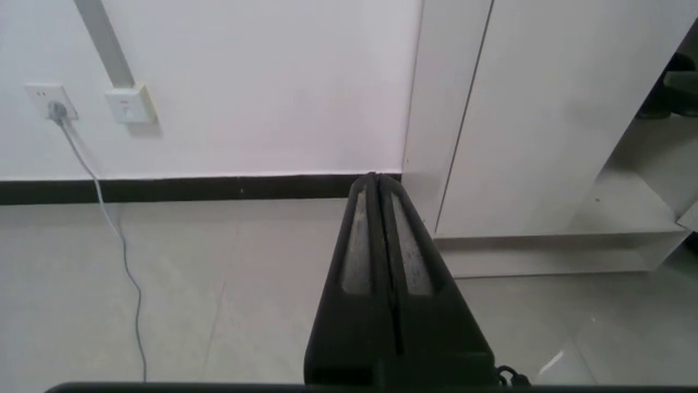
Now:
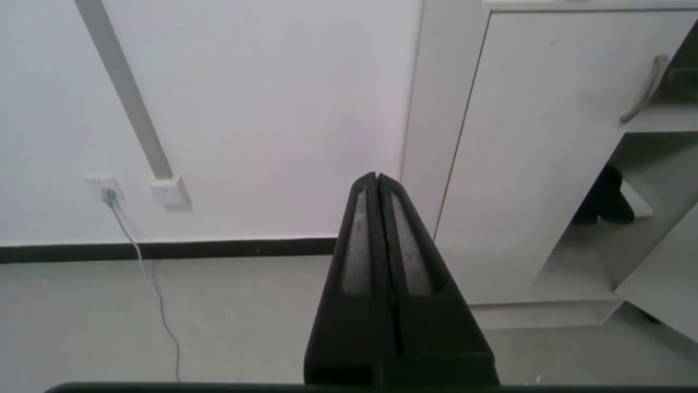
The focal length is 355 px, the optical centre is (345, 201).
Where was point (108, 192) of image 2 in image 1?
[56, 107]
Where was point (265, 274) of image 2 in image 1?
[251, 217]
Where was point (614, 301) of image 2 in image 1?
[678, 234]
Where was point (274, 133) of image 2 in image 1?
[256, 22]
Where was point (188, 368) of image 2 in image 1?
[152, 320]
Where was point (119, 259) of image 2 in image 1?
[77, 202]
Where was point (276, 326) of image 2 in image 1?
[263, 273]
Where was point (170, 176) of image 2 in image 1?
[131, 84]
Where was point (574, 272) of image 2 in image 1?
[624, 202]
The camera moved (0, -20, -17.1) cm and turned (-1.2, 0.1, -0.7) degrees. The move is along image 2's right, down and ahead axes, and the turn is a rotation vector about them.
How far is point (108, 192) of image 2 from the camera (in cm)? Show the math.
In image 1: (56, 107)
Lens distortion: small
Without the rotation = (56, 107) rotated by (1.2, -0.1, 0.7) degrees = (54, 95)
Parallax in y = 95 - 192 = -97 px
Pixels from centre = 95 - 201 = -106 px
Depth = (focal length * move down - pixels from centre * move ahead) / parallax = (355 * (-20) - (-106) * (-17.1)) / (-97) = (-7100 - 1812.6) / (-97) = -8912.6 / (-97) = 91.9 cm
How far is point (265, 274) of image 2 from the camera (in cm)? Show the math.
In image 1: (251, 217)
Lens distortion: small
Without the rotation = (251, 217) rotated by (1.2, -0.1, 0.7) degrees = (250, 208)
Parallax in y = 208 - 274 = -66 px
Pixels from centre = 208 - 201 = 7 px
Depth = (focal length * move down - pixels from centre * move ahead) / parallax = (355 * (-20) - 7 * (-17.1)) / (-66) = (-7100 - (-119.7)) / (-66) = -6980.3 / (-66) = 105.8 cm
